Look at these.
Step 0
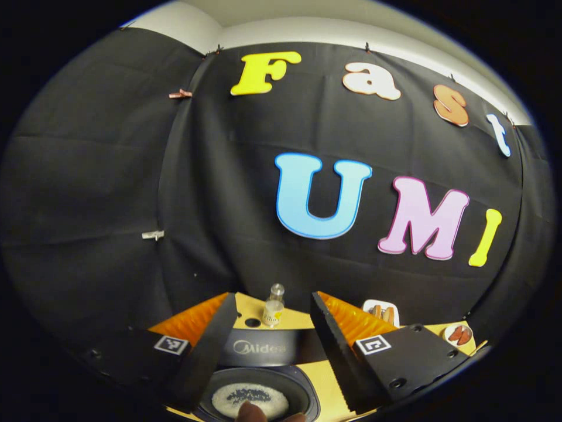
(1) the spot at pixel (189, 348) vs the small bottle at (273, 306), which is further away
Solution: The small bottle at (273, 306)
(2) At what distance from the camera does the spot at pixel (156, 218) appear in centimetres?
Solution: Approximately 71.9 centimeters
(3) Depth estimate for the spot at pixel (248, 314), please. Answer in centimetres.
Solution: Approximately 59.3 centimeters
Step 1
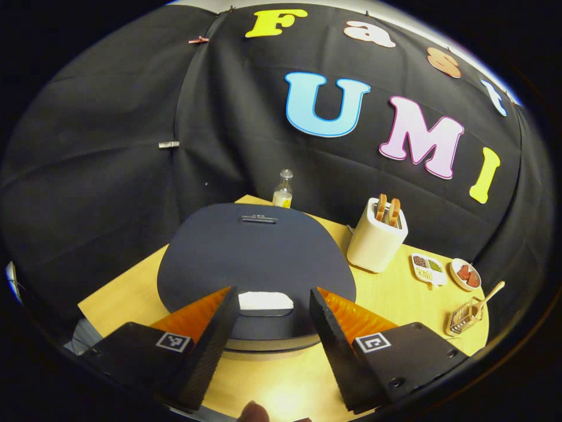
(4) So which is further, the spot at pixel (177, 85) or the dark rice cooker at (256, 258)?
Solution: The spot at pixel (177, 85)
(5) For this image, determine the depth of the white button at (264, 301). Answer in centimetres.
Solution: Approximately 15.6 centimeters
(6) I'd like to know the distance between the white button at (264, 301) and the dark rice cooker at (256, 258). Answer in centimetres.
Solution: Approximately 6.6 centimeters
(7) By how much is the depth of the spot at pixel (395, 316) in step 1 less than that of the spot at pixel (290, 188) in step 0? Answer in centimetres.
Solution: 31.7 centimeters
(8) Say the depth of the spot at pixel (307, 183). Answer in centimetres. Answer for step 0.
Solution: Approximately 62.7 centimeters
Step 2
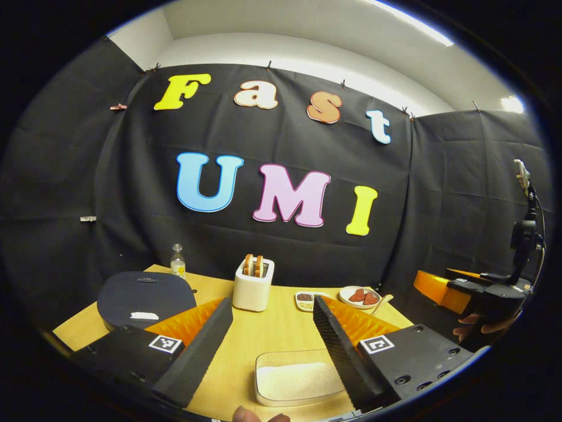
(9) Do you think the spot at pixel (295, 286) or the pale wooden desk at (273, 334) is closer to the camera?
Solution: The pale wooden desk at (273, 334)
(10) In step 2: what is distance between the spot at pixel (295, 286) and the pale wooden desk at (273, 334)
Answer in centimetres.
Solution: Approximately 47.5 centimeters
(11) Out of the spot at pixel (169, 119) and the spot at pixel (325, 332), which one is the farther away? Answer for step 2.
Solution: The spot at pixel (169, 119)
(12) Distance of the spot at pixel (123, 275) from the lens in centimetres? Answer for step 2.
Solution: Approximately 34.0 centimeters
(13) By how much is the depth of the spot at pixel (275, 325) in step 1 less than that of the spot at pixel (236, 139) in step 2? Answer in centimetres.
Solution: 70.6 centimeters
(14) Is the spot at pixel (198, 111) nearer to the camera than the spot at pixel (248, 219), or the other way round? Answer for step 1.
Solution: The spot at pixel (248, 219)
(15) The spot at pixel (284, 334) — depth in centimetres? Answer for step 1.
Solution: Approximately 12.8 centimeters
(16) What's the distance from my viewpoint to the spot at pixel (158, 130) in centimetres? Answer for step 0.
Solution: Approximately 65.3 centimeters
